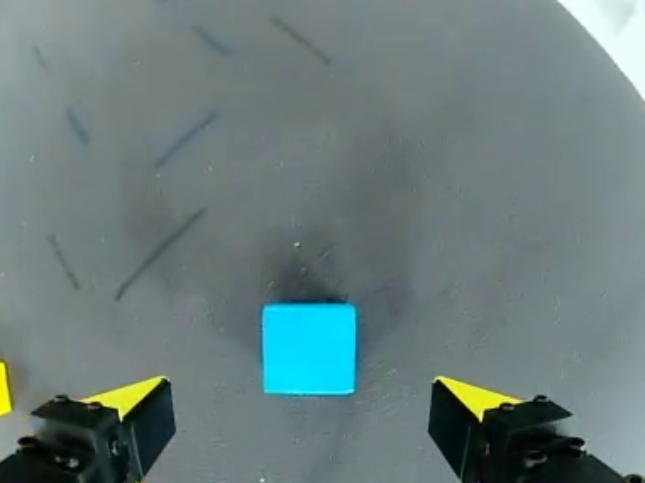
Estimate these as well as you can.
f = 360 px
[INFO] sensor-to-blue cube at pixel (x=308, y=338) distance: 11.1cm
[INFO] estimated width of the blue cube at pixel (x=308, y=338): 2.9cm
